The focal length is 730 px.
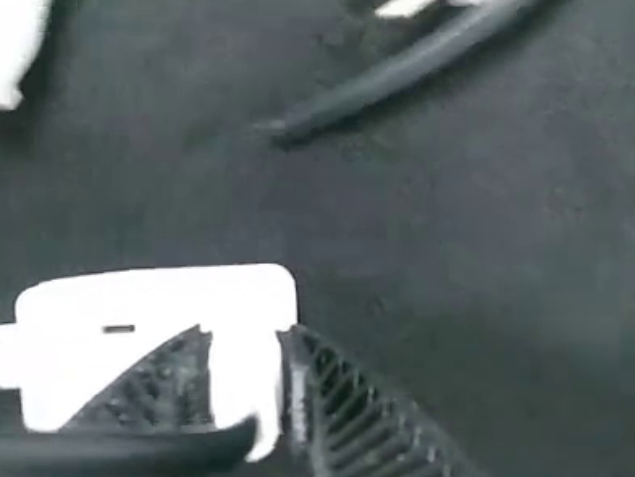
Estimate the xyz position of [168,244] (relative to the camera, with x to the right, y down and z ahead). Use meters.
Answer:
(-0.029, 0.001, 0.144)

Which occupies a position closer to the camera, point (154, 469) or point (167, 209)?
point (154, 469)

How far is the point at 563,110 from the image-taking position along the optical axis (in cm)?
13.8

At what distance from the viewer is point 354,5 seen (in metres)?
0.139

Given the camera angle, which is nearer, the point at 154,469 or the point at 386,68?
the point at 154,469

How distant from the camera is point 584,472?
0.142m

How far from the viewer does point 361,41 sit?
0.140m

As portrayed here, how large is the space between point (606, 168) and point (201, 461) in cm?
9.1

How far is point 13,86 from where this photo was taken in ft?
0.454

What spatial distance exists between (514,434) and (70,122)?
0.106 meters

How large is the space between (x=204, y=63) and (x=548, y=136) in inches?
2.62

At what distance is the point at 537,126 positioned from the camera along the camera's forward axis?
13.9 centimetres

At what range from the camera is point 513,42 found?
0.138 meters

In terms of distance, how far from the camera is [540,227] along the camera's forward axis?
140 mm

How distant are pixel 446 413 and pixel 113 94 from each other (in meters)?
0.090

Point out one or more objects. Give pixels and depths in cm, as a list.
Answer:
- white outlet socket (134, 332): 13.1 cm

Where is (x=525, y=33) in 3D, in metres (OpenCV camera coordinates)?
(0.038, -0.038, 0.138)
